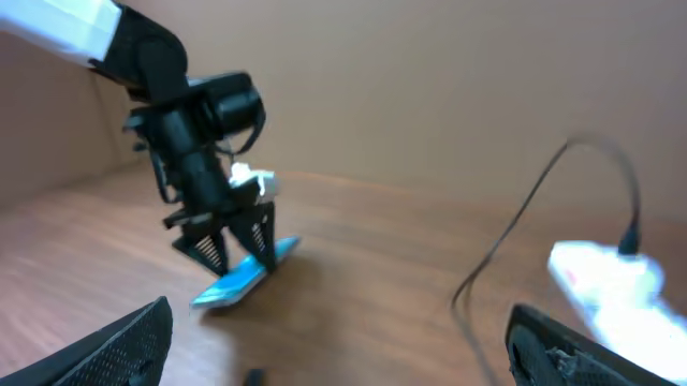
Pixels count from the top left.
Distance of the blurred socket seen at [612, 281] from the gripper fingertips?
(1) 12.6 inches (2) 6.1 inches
(1)
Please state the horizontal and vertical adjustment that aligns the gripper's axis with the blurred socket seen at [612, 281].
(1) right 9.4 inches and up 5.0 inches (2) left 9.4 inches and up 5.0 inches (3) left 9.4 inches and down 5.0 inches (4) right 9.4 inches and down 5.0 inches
(4)
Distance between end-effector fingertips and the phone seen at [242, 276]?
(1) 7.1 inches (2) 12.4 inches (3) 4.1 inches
(2)
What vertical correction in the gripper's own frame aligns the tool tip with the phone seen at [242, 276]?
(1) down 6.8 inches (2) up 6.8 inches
(1)
